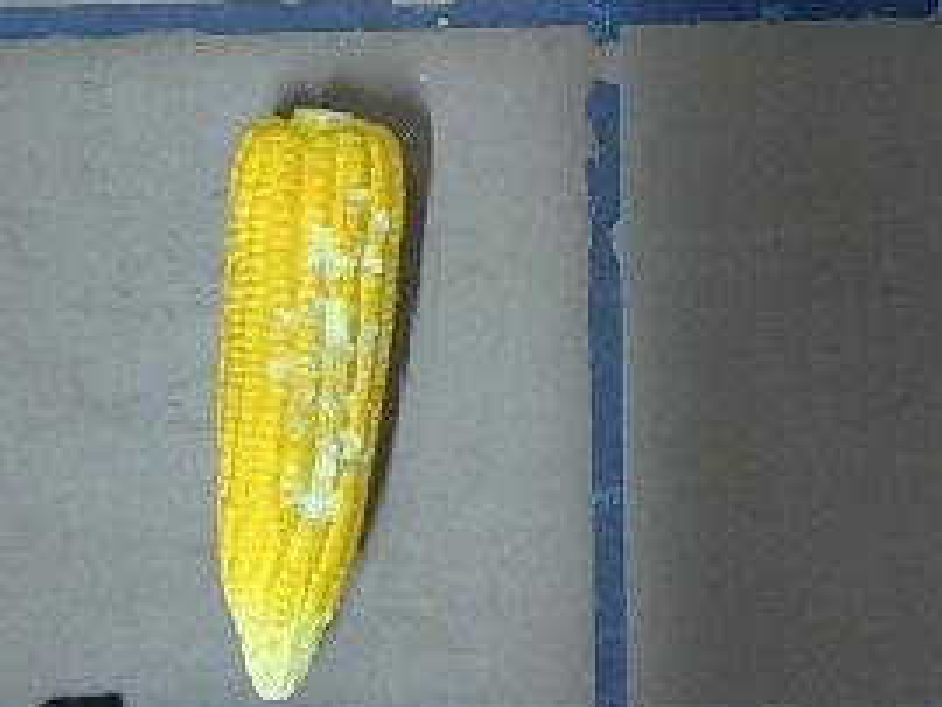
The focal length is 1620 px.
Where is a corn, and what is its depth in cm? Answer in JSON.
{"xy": [316, 194], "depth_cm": 45.7}
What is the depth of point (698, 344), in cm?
50.3
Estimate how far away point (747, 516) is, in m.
0.512
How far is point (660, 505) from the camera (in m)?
0.512
